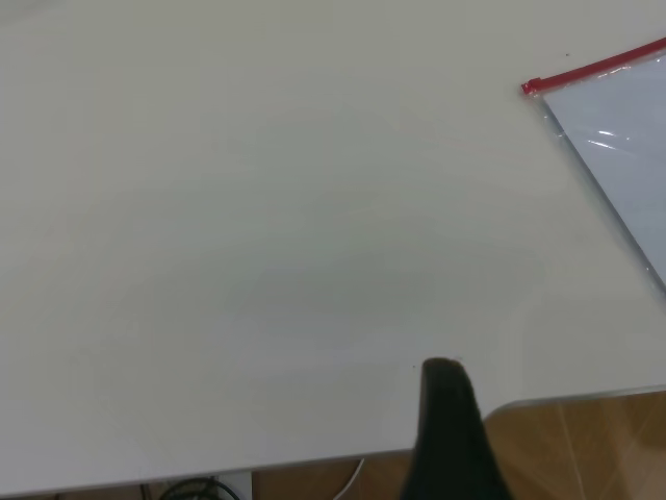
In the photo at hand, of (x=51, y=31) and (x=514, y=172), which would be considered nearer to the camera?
(x=514, y=172)

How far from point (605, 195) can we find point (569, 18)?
0.197 metres

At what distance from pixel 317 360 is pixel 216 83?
0.285 meters

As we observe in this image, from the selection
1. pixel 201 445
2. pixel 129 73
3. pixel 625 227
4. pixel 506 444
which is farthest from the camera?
pixel 506 444

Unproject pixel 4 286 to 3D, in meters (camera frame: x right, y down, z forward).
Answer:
(-0.267, 0.023, 0.513)

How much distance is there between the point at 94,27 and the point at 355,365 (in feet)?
1.397

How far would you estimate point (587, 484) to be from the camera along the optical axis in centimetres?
121.4

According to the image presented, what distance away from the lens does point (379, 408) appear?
18.26 inches

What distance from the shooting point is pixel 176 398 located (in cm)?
47.1

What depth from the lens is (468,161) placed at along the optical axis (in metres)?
0.554

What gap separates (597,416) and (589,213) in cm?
87.9

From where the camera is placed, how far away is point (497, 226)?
52.6 centimetres

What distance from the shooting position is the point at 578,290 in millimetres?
500

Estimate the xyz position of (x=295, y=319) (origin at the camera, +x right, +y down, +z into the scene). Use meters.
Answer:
(-0.035, 0.048, 0.495)

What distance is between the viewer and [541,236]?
1.709 ft

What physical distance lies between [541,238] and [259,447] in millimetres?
275

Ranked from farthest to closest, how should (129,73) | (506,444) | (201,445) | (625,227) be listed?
(506,444)
(129,73)
(625,227)
(201,445)

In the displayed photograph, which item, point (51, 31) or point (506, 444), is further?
point (506, 444)

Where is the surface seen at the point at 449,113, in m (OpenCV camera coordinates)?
(0.098, -0.131, 0.577)

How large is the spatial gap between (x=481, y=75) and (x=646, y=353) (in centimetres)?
28.4

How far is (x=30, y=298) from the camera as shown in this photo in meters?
0.508

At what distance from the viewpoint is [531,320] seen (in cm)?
49.0

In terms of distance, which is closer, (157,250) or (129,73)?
(157,250)
